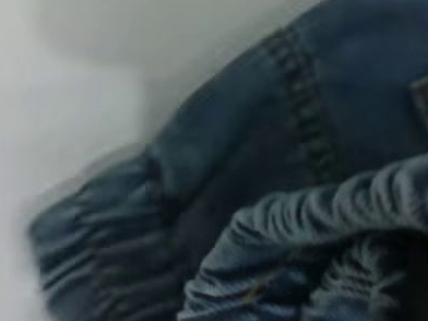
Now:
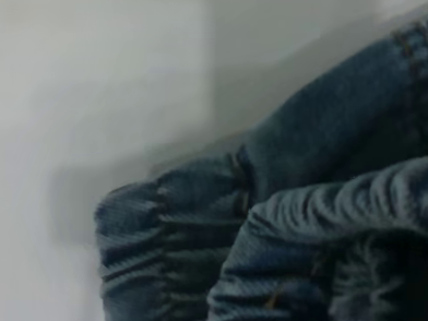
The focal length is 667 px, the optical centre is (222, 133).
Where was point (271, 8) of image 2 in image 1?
[179, 20]
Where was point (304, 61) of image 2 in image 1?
[204, 67]
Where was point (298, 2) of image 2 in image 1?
[202, 17]
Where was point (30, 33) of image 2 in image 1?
out of view
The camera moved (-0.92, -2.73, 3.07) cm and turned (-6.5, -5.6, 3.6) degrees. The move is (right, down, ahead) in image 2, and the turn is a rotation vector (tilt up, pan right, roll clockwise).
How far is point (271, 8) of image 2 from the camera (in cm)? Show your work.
In image 1: (179, 20)
Lens distortion: small
Without the rotation = (179, 20) rotated by (6.5, 5.6, -3.6) degrees = (234, -58)
Disparity in y = -58 - 8 = -66 px
Pixels from centre = -58 - 133 = -191 px
Depth = (focal length * move down - pixels from centre * move ahead) / disparity = (667 * (-2.73) - (-191) * 3.07) / (-66) = (-1820.91 - (-586.37)) / (-66) = -1234.54 / (-66) = 18.7 cm
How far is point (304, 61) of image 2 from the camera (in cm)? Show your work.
In image 1: (204, 67)
Lens distortion: small
Without the rotation = (204, 67) rotated by (6.5, 5.6, -3.6) degrees = (263, -12)
Disparity in y = -12 - 61 = -73 px
Pixels from centre = -12 - 133 = -145 px
Depth = (focal length * move down - pixels from centre * move ahead) / disparity = (667 * (-2.73) - (-145) * 3.07) / (-73) = (-1820.91 - (-445.15)) / (-73) = -1375.76 / (-73) = 18.8 cm
